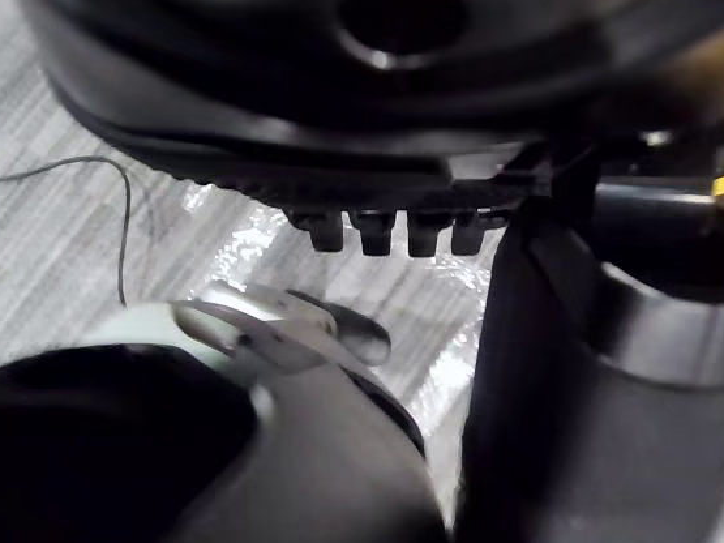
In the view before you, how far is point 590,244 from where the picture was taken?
0.041 meters

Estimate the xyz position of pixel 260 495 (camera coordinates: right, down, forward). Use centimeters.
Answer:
(-1.6, 3.6, 6.3)

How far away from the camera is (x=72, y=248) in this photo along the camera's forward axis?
64.9 centimetres

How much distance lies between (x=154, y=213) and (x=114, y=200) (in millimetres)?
66

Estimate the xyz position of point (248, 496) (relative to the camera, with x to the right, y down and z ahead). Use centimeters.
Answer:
(-1.8, 3.5, 6.2)

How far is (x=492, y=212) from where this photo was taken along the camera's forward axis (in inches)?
3.97

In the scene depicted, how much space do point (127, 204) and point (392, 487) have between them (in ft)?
2.250

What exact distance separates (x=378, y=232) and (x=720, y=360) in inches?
4.57

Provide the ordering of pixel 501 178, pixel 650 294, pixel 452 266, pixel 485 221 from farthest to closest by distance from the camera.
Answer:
pixel 452 266 → pixel 485 221 → pixel 501 178 → pixel 650 294

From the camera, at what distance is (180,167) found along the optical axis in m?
0.068

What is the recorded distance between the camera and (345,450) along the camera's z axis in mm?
80

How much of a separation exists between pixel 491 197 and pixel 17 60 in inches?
34.11

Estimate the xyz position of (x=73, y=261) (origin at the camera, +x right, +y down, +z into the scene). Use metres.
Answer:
(-0.445, -0.015, 0.649)

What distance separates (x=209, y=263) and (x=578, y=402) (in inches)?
25.23

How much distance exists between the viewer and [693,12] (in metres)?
0.030

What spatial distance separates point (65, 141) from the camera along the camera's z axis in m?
0.648

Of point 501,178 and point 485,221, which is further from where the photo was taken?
point 485,221

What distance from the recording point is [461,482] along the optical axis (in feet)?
0.211

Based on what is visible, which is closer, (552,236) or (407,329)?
(552,236)

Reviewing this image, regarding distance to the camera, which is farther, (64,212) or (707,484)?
(64,212)

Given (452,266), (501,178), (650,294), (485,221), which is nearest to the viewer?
(650,294)

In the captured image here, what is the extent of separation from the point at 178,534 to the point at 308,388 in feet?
0.142

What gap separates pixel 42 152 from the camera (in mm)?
651
